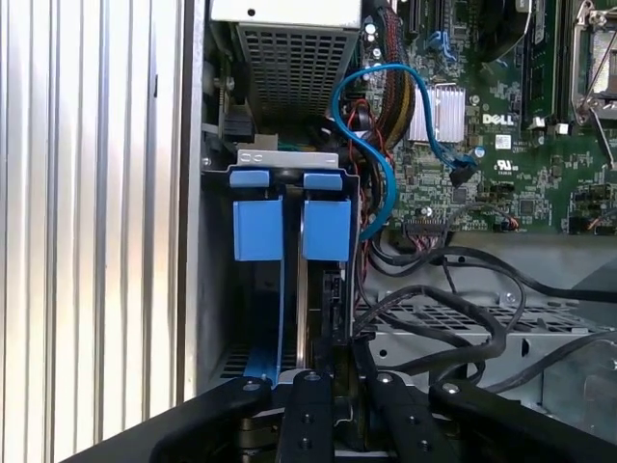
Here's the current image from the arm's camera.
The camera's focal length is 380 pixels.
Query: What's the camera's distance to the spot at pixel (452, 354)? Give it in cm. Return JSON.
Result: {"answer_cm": 21.5}
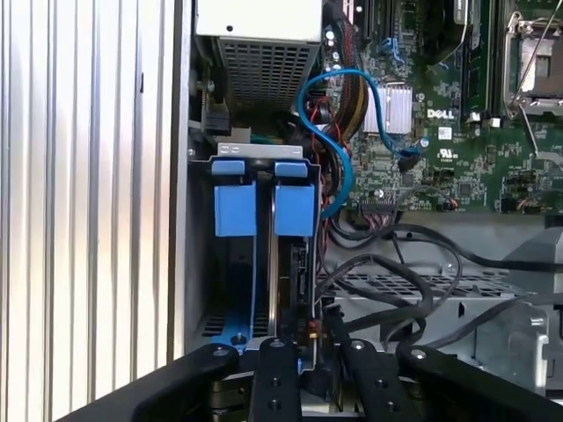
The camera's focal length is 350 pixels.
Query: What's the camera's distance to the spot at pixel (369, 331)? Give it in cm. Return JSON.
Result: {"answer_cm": 24.3}
